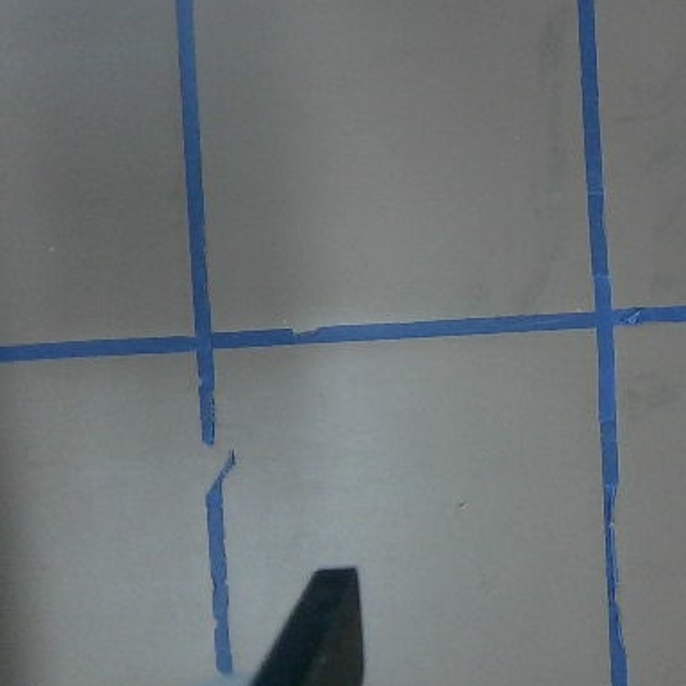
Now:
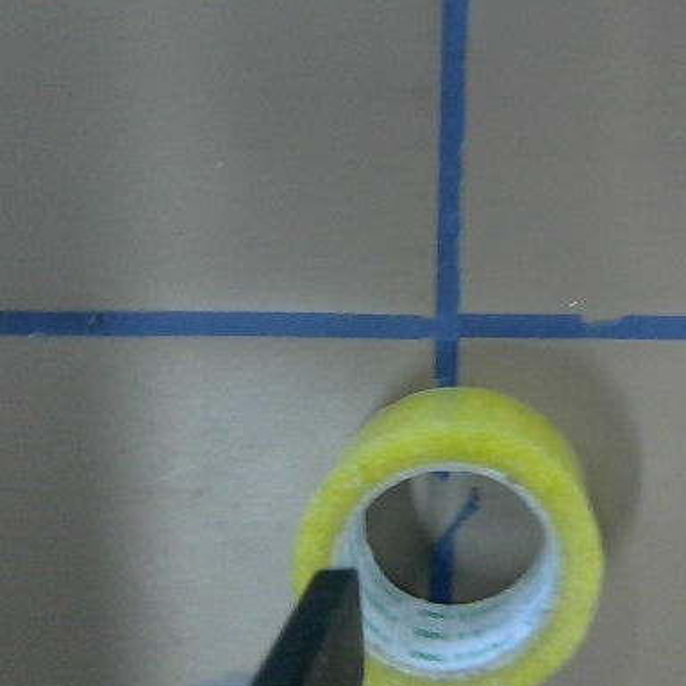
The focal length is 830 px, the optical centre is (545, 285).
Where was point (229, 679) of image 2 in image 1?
[77, 597]
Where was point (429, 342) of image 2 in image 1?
[193, 353]
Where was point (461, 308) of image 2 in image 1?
[212, 329]
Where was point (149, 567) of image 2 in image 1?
[21, 520]
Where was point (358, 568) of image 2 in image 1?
[146, 505]
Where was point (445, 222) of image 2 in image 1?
[199, 276]
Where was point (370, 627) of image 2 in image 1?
[148, 539]
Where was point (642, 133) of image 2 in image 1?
[319, 209]
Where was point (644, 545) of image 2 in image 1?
[349, 485]
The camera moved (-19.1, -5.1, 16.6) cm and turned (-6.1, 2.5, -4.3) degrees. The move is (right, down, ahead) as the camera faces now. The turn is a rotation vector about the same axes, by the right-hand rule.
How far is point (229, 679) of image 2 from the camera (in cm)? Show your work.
In image 1: (77, 597)
Lens distortion: small
Corrected for the turn = (77, 597) rotated by (6.1, -2.5, 4.3) degrees = (25, 470)
Parallax in y = 470 - 679 = -209 px
Pixels from centre = 470 - 285 = 185 px
Depth = (focal length * move down - pixels from centre * move ahead) / parallax = (830 * (-5.1) - 185 * 16.6) / (-209) = (-4233 - 3071) / (-209) = -7304 / (-209) = 34.9 cm
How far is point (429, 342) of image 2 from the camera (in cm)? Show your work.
In image 1: (193, 353)
Lens distortion: small
Corrected for the turn = (193, 353) rotated by (6.1, -2.5, 4.3) degrees = (149, 237)
Parallax in x = 149 - 429 = -280 px
Pixels from centre = 149 - 545 = -396 px
Depth = (focal length * move right - pixels from centre * move ahead) / parallax = (830 * (-19.1) - (-396) * 16.6) / (-280) = (-15853 - (-6573.6)) / (-280) = -9279.4 / (-280) = 33.1 cm
